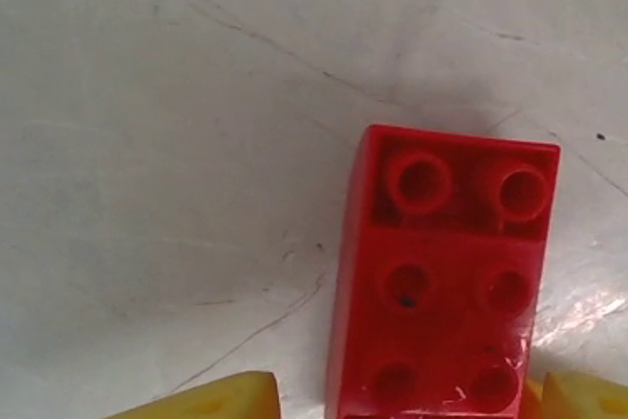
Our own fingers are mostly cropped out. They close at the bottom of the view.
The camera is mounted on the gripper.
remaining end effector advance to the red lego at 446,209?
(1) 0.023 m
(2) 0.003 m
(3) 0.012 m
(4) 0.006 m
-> 1
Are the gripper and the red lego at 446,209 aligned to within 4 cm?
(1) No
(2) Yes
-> 2
